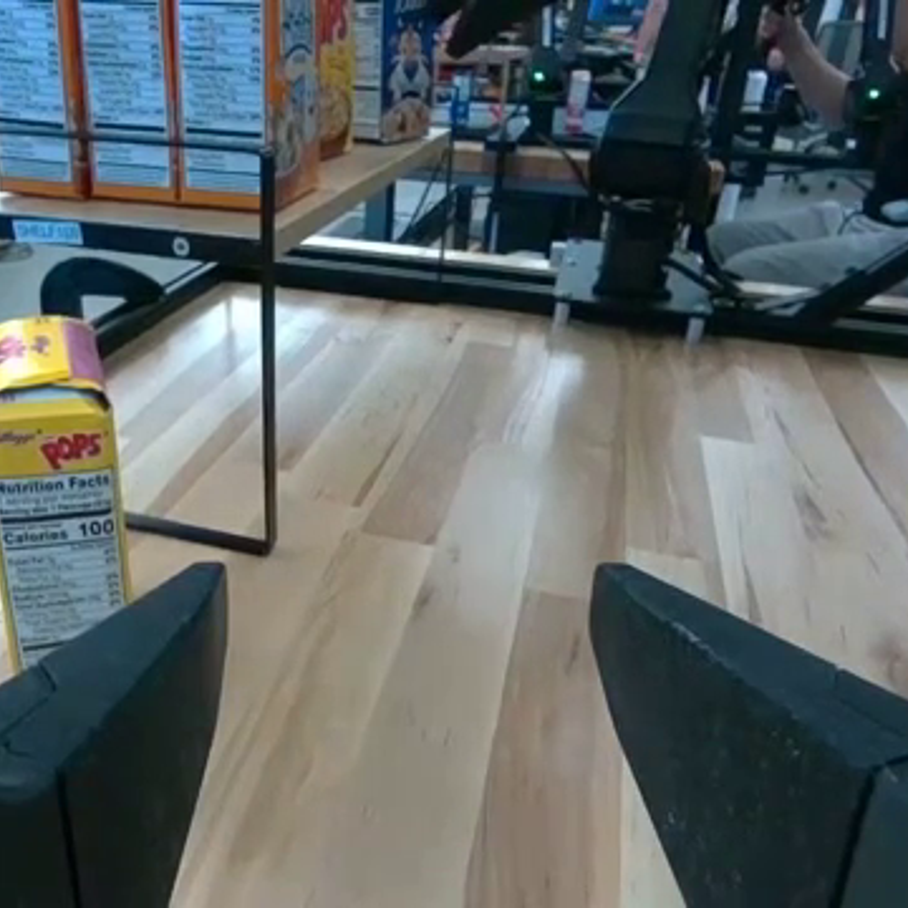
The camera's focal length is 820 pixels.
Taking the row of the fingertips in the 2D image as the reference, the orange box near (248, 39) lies above it.
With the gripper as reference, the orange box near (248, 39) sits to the left.
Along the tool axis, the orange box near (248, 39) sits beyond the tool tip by 260 mm.
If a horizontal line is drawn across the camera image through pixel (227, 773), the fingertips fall above it.
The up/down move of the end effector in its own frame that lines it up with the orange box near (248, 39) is 102 mm up.
